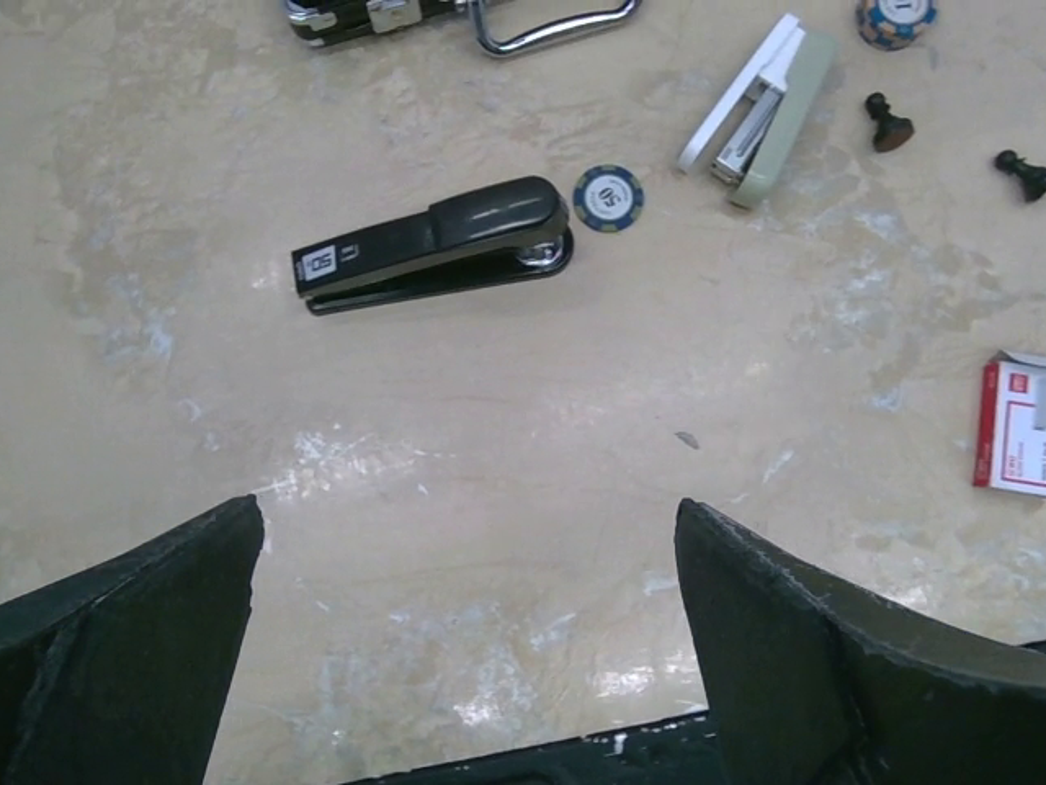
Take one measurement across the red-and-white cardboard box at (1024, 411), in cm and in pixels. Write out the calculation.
Actual span ≈ 7.2 cm
Edge pixels: (1017, 490), (1030, 355)
Span in the image = √((1030 - 1017)² + (490 - 355)²) = 136 px
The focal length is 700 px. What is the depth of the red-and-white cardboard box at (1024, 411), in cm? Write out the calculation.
Distance = focal length × actual span / span in the image = 700 × 7.2 / 136 = 37.1 cm
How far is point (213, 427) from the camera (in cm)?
38.9
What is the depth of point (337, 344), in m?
0.394
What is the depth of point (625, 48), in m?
0.414
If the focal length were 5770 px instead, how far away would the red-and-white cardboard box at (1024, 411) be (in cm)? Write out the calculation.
Distance = focal length × actual span / span in the image = 5770 × 7.2 / 136 = 305.5 cm
